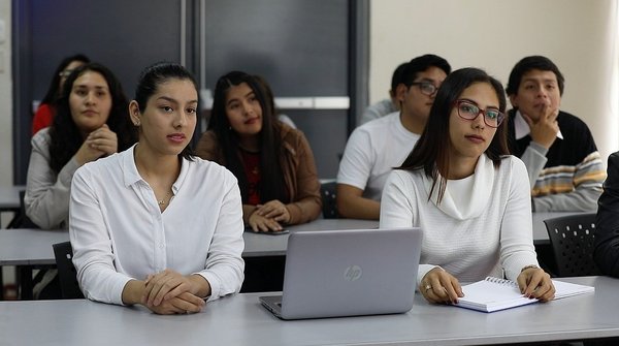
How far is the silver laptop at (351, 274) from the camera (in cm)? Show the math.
Edge pixels: (259, 298), (415, 292)
Actual span ≈ 37.3 cm
Span in pixels = √((415 − 259)² + (298 − 292)²) = 156 px
Focal length ≈ 920 px
Distance from the camera = focal length × actual span ÷ span in pixels = 920 × 37.3 ÷ 156 = 220.0 cm
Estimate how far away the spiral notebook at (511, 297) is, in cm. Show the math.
Edge pixels: (462, 291), (594, 291)
Actual span ≈ 35.5 cm
Span in pixels = 594 − 462 = 132 px
Distance from the camera = focal length × actual span ÷ span in pixels = 920 × 35.5 ÷ 132 = 247.4 cm
